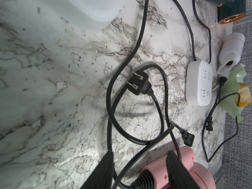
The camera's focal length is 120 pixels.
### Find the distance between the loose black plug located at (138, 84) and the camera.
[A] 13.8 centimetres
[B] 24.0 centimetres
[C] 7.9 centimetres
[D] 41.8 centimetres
A

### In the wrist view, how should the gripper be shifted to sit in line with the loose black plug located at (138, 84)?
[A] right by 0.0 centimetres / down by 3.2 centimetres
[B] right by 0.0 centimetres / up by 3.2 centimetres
B

